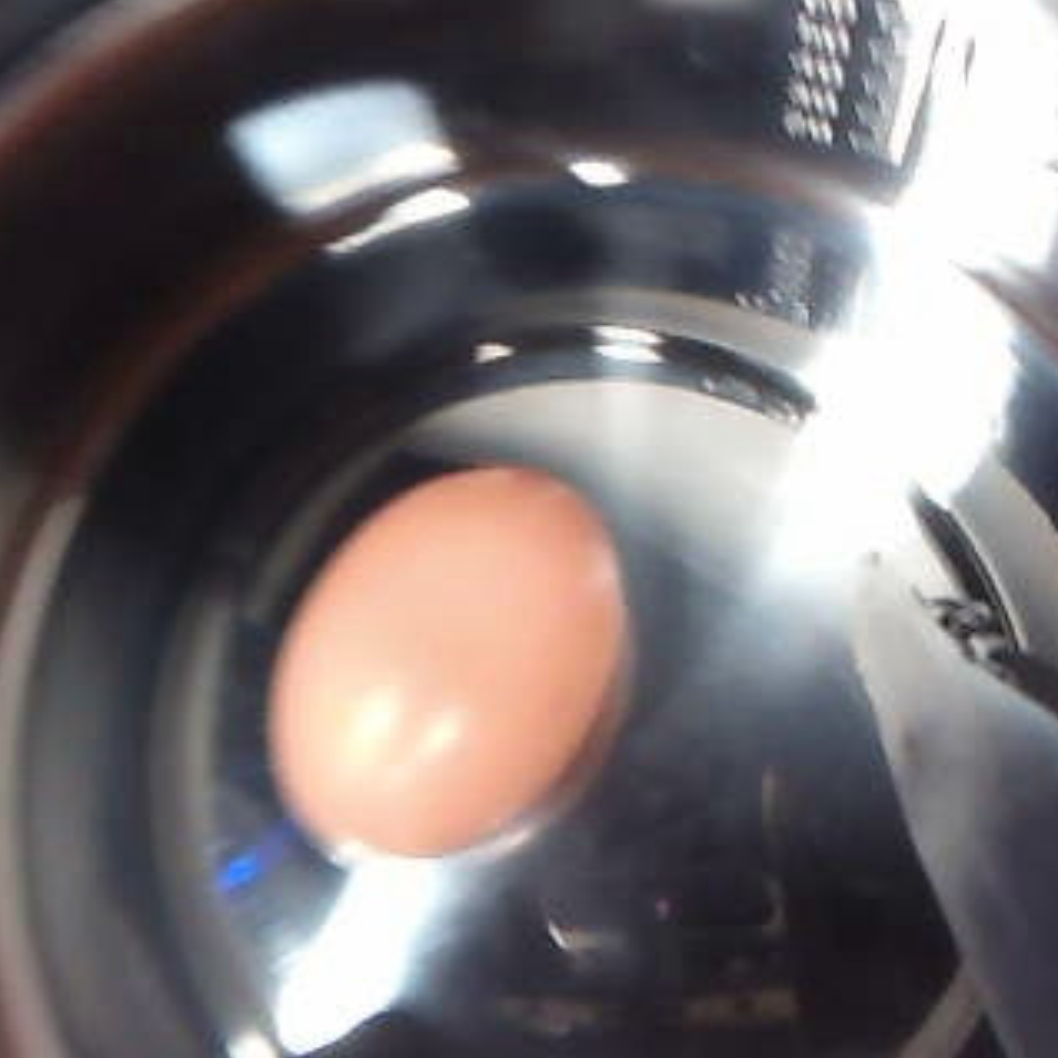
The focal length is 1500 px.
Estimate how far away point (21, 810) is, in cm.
22.1
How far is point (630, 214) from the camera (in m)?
0.232
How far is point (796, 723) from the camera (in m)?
0.244
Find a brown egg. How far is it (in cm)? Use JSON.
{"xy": [450, 663], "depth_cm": 19.7}
